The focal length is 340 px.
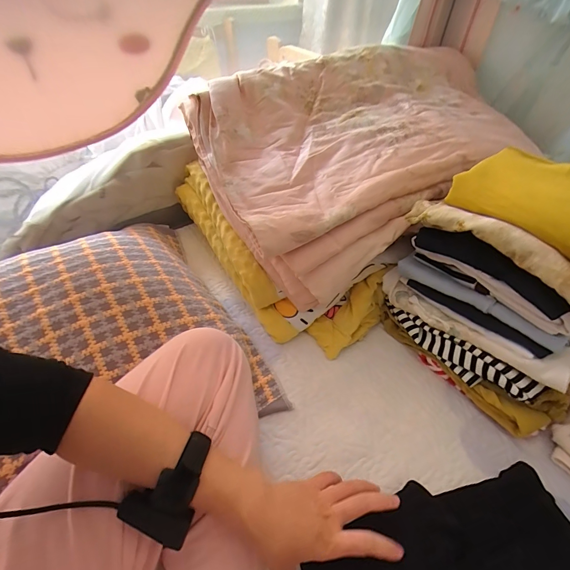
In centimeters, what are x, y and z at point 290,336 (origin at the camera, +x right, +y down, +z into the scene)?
(1.0, 8.9, 58.1)

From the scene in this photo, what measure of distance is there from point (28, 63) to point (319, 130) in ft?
1.49

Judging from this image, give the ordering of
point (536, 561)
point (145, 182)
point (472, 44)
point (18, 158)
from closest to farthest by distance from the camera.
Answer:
point (536, 561) → point (18, 158) → point (145, 182) → point (472, 44)

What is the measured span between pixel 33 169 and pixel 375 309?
71.3 centimetres

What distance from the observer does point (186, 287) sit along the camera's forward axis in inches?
22.00

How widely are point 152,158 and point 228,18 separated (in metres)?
0.90

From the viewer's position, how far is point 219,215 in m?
0.62

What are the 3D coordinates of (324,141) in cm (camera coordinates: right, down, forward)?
(7.2, -25.9, 61.0)

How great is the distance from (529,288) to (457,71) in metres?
0.65

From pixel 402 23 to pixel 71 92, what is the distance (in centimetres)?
77.9

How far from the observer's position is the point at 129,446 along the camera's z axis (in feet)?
1.00

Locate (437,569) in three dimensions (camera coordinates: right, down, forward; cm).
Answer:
(16.3, 30.3, 35.9)

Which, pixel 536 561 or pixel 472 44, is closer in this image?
pixel 536 561

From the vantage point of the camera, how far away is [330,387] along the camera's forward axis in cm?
53.1

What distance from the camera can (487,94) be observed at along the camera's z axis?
87.8 centimetres

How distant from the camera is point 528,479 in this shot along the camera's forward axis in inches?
17.21

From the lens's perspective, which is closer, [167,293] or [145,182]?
[167,293]

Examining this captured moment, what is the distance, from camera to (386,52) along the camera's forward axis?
28.90 inches

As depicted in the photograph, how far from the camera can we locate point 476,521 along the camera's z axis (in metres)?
0.41

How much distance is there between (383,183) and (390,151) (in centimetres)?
9.0

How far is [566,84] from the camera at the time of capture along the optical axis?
75.6cm

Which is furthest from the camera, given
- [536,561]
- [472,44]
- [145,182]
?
[472,44]

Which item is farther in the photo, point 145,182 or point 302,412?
point 145,182
